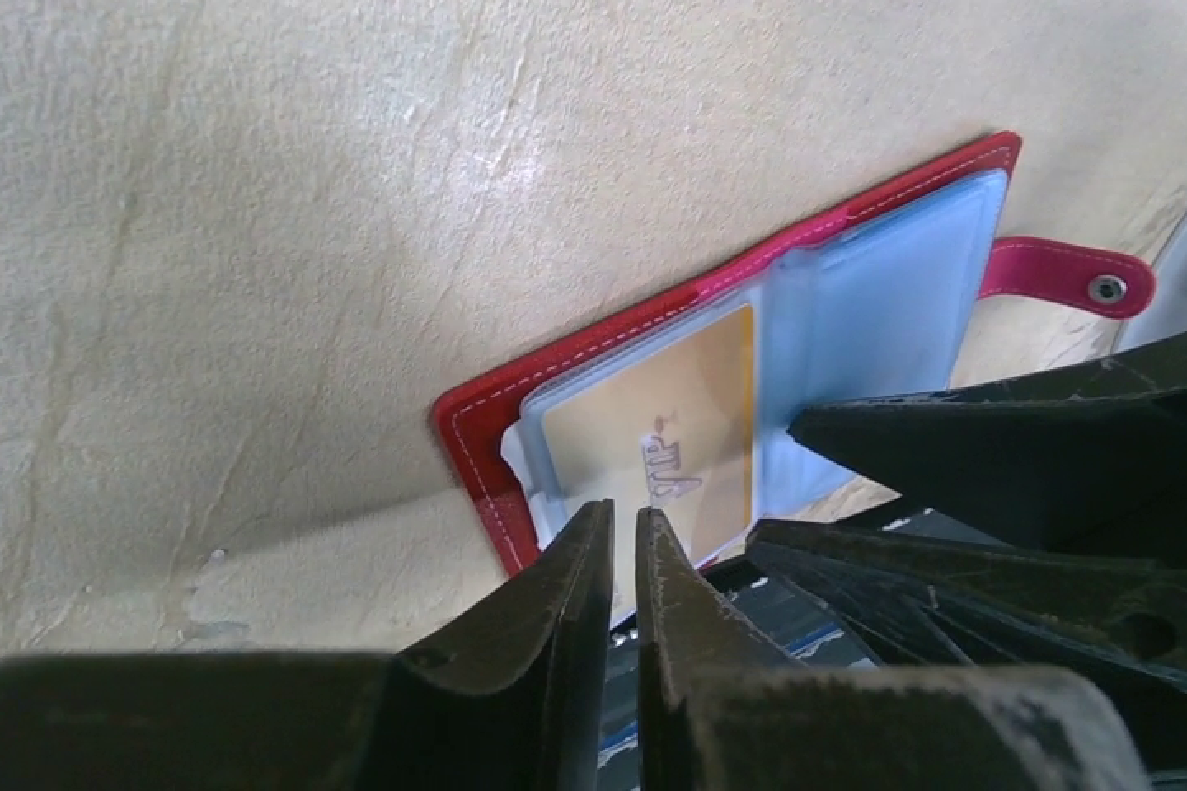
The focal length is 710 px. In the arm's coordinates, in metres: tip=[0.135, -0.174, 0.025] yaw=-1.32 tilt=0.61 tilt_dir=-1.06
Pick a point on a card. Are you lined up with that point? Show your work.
Card: pixel (648, 435)
Spot straight below the gripper: (589, 476)
Error right in the image ≈ 0.016 m
Error up in the image ≈ 0.004 m
Image right, in the arm's axes = (cos(yaw), sin(yaw)) = (cos(-1.32), sin(-1.32)) = (0.248, -0.969)
Image up, in the arm's axes = (-sin(yaw), cos(yaw)) = (0.969, 0.248)
Move = error right × image right + error up × image up = 0.016 × (0.248, -0.969) + 0.004 × (0.969, 0.248) = (0.008, -0.015) m
Target = tip + move = (0.135, -0.174) + (0.008, -0.015) = (0.143, -0.189) m
Length of the move = √(0.008² + (-0.015)²) = 0.017 m
Lined up (within 0.02 m)? 0.017 < 0.02, so yes
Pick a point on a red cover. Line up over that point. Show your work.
Red cover: pixel (1037, 267)
Spot straight below the gripper: (589, 476)
Error right in the image ≈ 0.157 m
Error up in the image ≈ 0.007 m
Image right, in the arm's axes = (cos(yaw), sin(yaw)) = (cos(-1.32), sin(-1.32)) = (0.248, -0.969)
Image up, in the arm's axes = (-sin(yaw), cos(yaw)) = (0.969, 0.248)
Move = error right × image right + error up × image up = 0.157 × (0.248, -0.969) + 0.007 × (0.969, 0.248) = (0.046, -0.150) m
Target = tip + move = (0.135, -0.174) + (0.046, -0.150) = (0.181, -0.324) m
Length of the move = √(0.046² + (-0.150)²) = 0.157 m
Lined up before moving (within 0.02 m)? 0.157 ≥ 0.02, so no
